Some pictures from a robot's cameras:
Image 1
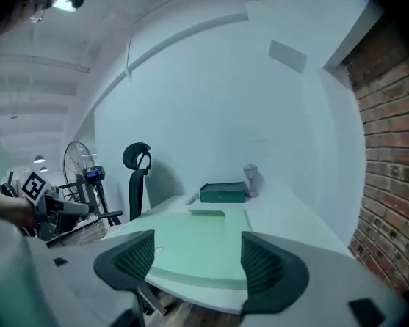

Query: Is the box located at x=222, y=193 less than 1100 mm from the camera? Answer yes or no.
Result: yes
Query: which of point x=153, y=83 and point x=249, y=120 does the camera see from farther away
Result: point x=153, y=83
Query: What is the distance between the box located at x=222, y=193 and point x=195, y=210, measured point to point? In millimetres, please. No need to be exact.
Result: 168 mm
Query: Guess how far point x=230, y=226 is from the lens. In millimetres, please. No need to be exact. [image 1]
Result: 321 mm
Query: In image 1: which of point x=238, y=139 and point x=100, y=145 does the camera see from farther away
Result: point x=100, y=145
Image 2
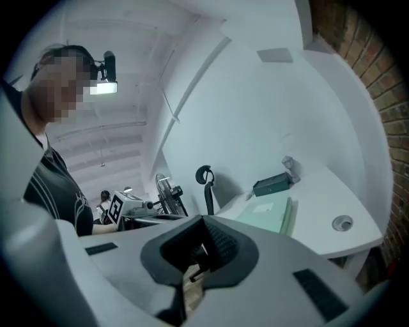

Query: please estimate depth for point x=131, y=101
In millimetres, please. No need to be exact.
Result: 1776 mm
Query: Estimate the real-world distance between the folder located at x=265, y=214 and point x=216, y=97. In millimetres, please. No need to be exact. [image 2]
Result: 1014 mm
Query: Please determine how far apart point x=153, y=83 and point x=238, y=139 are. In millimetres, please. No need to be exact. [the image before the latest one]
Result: 868 mm
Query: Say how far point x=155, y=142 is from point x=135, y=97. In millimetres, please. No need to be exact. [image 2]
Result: 1254 mm
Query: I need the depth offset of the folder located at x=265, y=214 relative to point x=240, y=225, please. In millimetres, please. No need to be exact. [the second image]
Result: 268 mm
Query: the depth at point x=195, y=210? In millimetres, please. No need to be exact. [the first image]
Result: 467 mm
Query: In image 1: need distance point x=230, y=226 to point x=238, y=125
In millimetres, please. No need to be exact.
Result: 542 mm
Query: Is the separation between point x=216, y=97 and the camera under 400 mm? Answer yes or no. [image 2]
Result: no
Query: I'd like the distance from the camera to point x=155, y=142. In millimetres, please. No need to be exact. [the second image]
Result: 2225 mm
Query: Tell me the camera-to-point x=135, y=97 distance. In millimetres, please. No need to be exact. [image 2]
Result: 1752 mm
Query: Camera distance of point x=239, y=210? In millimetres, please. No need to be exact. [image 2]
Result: 563 mm
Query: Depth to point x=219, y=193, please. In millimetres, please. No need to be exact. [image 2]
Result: 1118 mm
